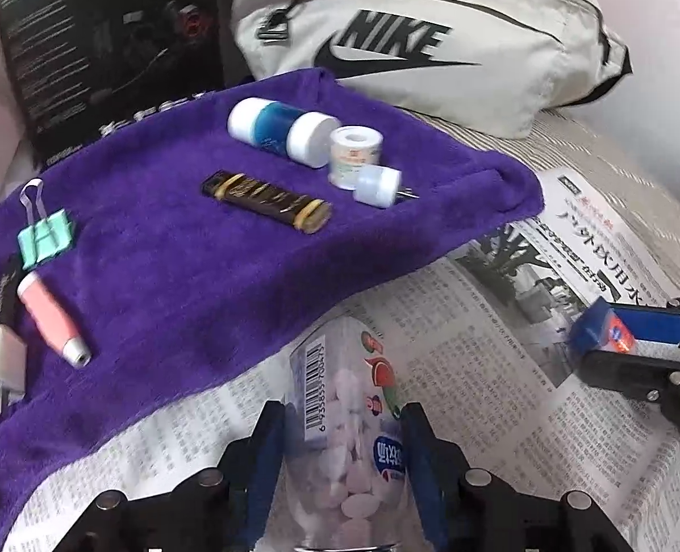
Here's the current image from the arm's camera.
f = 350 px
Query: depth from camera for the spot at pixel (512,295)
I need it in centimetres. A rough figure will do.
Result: 16 centimetres.
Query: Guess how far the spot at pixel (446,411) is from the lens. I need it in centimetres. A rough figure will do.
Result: 12 centimetres.
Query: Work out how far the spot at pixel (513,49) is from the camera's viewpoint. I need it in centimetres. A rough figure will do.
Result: 22 centimetres.
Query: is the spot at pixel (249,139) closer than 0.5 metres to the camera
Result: Yes.
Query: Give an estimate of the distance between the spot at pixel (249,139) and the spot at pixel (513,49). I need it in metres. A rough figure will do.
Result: 0.23 metres.
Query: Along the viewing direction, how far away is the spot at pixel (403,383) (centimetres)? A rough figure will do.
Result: 13 centimetres.
